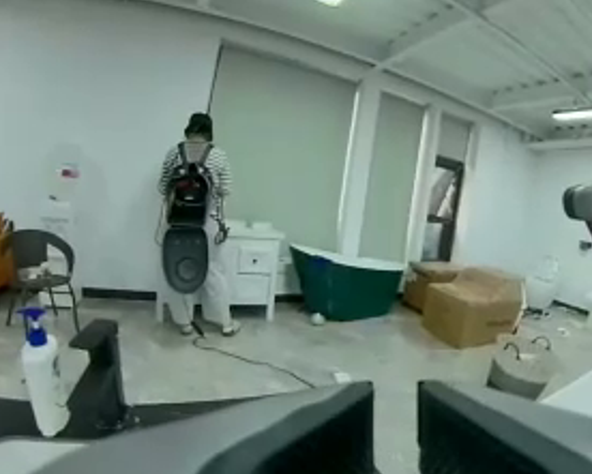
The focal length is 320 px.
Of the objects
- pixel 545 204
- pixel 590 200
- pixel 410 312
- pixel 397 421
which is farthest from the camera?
pixel 545 204

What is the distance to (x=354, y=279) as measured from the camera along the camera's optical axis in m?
2.872

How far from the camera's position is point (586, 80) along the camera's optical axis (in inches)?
87.22

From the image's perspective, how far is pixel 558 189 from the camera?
3775mm

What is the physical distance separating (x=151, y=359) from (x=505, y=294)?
110.02 inches

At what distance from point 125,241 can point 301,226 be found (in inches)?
65.65

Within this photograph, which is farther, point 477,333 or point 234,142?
point 234,142

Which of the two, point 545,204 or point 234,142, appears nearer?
point 234,142

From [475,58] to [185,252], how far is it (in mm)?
3201

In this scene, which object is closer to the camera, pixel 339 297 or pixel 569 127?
pixel 339 297

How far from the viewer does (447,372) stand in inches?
81.27

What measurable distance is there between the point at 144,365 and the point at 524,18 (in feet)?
11.998

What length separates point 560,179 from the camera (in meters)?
3.743

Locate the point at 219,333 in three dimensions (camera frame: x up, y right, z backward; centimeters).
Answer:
(-72.9, -59.5, -251.3)

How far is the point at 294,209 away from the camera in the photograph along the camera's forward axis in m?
3.403

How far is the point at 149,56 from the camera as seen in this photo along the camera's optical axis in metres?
2.709

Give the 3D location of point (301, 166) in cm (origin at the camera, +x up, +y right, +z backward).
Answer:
(72.8, 4.1, -335.2)

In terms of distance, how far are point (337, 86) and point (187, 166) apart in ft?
6.240

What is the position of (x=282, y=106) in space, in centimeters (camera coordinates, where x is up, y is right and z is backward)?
(130.7, -17.7, -319.6)

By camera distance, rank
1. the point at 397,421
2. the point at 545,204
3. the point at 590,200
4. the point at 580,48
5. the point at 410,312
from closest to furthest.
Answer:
the point at 590,200, the point at 397,421, the point at 580,48, the point at 410,312, the point at 545,204

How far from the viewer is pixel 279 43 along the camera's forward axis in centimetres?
301.5

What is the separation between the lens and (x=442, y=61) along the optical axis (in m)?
2.948

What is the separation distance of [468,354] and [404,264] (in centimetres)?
151.7
